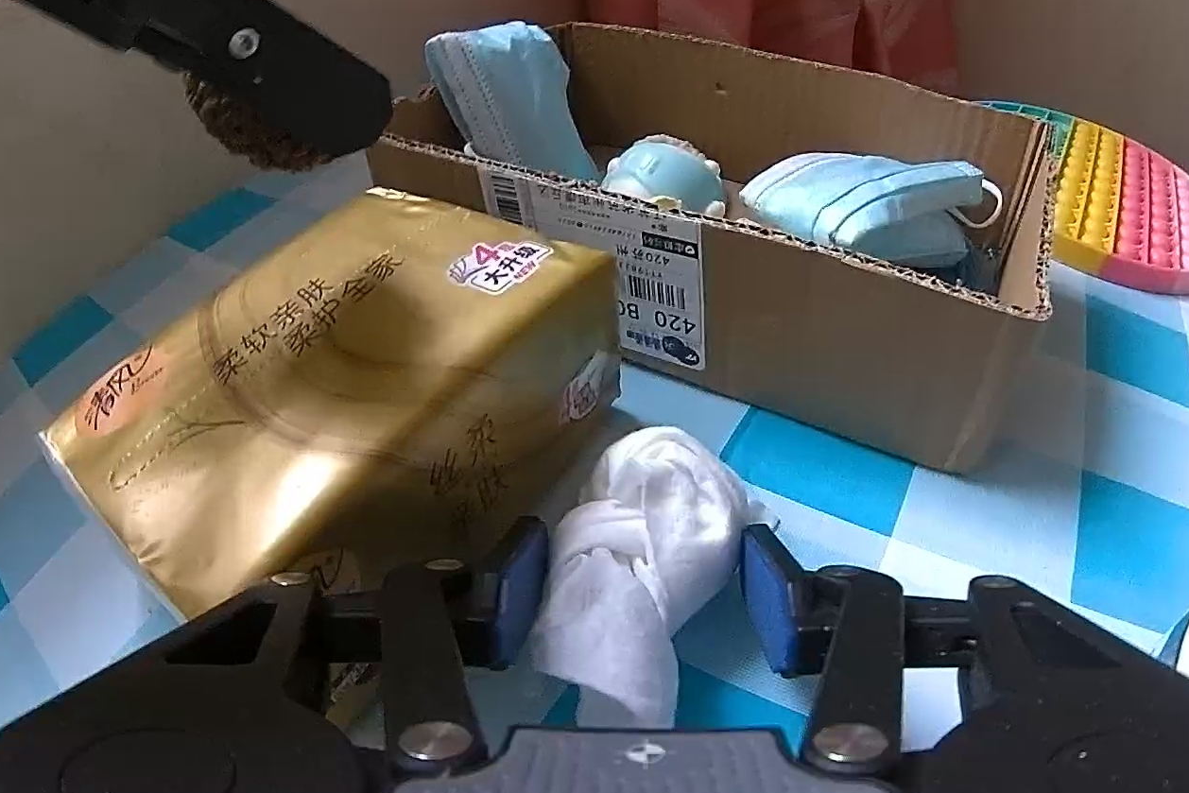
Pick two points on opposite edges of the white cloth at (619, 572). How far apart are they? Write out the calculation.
Physical span ≈ 3.1 cm
Endpoints: (551, 545), (701, 605)
Span in pixels = √((701 − 551)² + (605 − 545)²) = 162 px
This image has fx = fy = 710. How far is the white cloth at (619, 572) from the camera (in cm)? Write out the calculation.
Depth = focal length × physical span ÷ span in pixels = 710 × 3.1 ÷ 162 = 13.6 cm
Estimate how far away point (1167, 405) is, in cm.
22.0
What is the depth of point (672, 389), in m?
0.23
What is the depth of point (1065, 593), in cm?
16.5
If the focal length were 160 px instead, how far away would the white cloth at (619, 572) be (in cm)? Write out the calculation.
Depth = focal length × physical span ÷ span in pixels = 160 × 3.1 ÷ 162 = 3.1 cm
